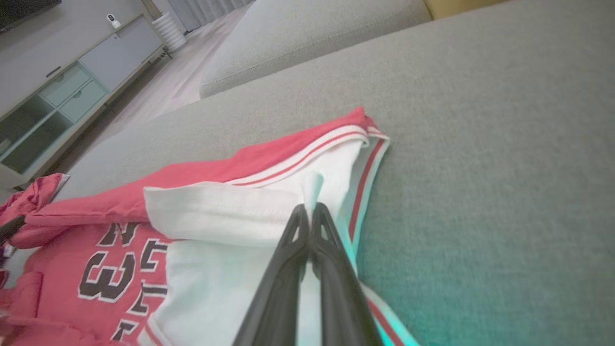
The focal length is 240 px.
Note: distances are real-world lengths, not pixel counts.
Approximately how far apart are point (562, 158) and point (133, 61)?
312.9 cm

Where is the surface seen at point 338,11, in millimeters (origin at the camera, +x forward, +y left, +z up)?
(474, -63, 368)

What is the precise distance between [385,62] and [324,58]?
100mm

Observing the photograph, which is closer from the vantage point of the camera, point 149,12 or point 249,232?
point 249,232

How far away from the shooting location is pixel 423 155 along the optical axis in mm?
154

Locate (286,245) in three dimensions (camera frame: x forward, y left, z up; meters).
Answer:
(0.081, 0.007, -0.018)

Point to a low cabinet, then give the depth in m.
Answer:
(72, 81), 1.782 m

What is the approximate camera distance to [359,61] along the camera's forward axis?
0.863 ft

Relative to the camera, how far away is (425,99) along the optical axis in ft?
0.602

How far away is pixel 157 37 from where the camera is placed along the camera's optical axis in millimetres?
2556

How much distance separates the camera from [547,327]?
0.297 feet

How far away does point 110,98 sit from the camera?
7.321ft

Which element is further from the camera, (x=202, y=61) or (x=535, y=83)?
(x=202, y=61)

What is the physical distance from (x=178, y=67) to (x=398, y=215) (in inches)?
111.22

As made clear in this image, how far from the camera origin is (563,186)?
115mm

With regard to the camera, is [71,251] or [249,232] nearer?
[249,232]

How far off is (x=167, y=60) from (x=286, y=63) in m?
3.008

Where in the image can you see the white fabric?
[269,211]

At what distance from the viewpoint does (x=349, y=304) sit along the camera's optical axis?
0.061 metres
